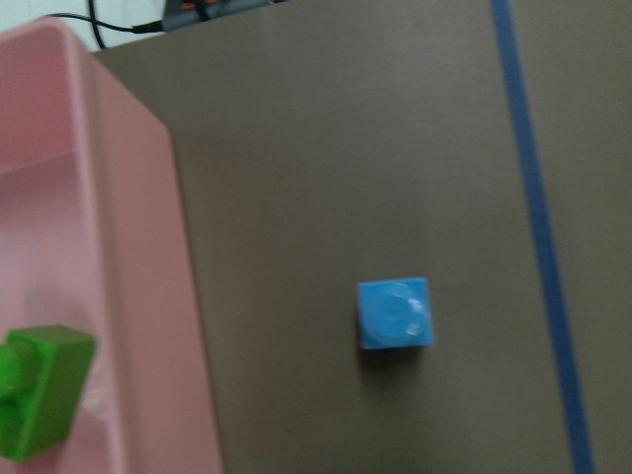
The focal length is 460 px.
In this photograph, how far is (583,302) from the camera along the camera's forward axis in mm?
236

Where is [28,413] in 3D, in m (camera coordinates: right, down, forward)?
(-0.146, 0.090, 0.230)

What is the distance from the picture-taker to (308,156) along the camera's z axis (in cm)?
27.0

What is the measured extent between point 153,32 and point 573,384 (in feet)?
1.319

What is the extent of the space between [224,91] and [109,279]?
0.155 m

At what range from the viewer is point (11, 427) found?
0.225 m

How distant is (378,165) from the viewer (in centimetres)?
26.3

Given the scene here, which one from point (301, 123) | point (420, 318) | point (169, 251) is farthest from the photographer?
point (301, 123)

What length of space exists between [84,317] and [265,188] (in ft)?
0.451

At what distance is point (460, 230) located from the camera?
25.1cm

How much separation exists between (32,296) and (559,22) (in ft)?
1.166

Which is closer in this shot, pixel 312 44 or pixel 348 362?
pixel 348 362

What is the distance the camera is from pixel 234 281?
268mm

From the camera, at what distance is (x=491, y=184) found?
25.1 centimetres

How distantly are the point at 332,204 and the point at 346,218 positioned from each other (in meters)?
0.012

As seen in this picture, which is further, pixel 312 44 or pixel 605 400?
pixel 312 44

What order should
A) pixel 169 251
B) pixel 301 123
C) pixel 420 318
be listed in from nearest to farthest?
1. pixel 420 318
2. pixel 169 251
3. pixel 301 123

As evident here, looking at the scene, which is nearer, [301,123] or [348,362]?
[348,362]

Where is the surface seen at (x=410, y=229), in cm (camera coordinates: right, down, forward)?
(5.2, -0.3, 25.5)

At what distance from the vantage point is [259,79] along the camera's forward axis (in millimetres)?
281

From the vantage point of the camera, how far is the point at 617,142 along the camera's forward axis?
0.242 metres

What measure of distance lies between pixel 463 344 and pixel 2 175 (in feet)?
1.016

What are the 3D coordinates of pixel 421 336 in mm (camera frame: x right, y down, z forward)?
(50, 49, 221)
